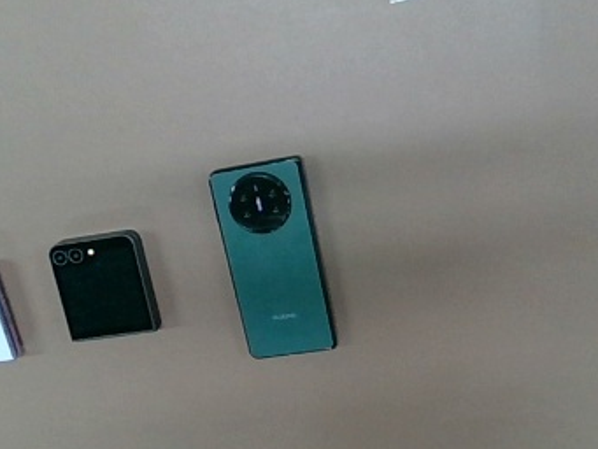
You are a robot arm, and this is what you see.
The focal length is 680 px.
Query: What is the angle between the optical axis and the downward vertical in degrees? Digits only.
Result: 17
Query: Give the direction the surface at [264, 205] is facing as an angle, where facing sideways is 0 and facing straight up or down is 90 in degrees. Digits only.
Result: 88
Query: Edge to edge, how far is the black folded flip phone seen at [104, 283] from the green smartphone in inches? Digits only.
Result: 2.5
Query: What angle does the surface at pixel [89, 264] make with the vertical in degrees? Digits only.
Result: 89
